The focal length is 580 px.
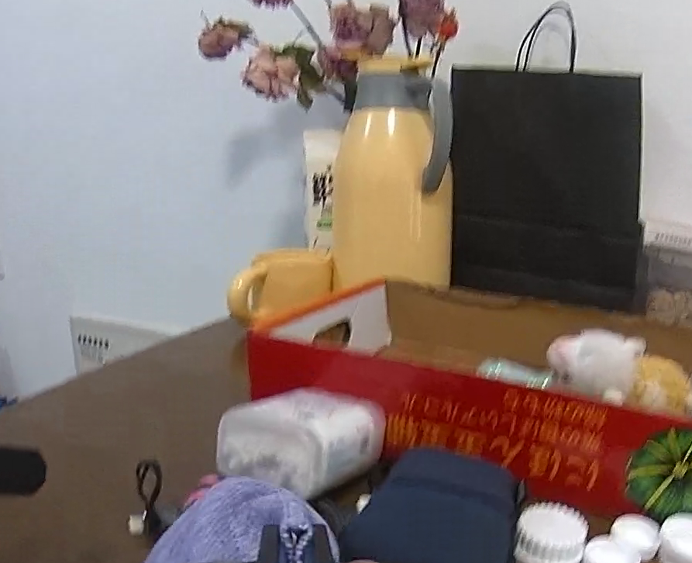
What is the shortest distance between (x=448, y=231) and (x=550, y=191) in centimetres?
14.8

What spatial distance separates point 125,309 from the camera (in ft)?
4.057

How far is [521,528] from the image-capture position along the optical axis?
26.0 cm

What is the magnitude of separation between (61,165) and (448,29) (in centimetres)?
104.2

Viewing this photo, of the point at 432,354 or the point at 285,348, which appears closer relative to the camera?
the point at 285,348

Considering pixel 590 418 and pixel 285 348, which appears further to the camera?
pixel 285 348

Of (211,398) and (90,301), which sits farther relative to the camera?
(90,301)

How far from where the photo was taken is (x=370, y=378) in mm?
348

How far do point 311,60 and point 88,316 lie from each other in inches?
34.01

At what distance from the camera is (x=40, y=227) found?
1.352 metres

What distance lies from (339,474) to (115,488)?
141 millimetres

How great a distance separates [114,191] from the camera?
119.7 cm

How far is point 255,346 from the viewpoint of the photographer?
1.271 feet

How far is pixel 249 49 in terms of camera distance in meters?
0.980

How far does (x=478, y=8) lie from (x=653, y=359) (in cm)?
60.3

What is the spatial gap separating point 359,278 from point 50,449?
38.5 centimetres

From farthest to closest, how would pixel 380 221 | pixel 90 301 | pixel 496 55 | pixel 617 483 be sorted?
pixel 90 301 > pixel 496 55 > pixel 380 221 > pixel 617 483

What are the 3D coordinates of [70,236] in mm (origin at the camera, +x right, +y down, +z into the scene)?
(-662, -131, 1294)

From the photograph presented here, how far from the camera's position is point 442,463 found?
0.903 ft

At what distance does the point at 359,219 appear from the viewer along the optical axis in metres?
0.641

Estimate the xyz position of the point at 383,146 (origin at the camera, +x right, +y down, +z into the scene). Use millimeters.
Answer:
(42, -148, 622)

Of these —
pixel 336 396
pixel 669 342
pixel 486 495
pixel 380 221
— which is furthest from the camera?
pixel 380 221

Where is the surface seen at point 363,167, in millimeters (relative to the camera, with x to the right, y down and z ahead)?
(21, -126, 630)
